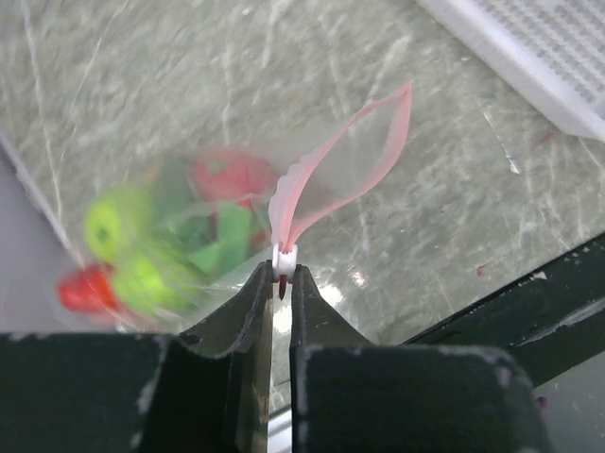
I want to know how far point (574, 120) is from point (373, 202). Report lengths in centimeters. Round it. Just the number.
21
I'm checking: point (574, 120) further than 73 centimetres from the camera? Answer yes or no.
no
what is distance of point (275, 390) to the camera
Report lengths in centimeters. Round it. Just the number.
45
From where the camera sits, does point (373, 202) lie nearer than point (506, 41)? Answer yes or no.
no
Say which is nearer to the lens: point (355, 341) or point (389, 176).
point (355, 341)
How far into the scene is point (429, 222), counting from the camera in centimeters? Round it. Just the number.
43
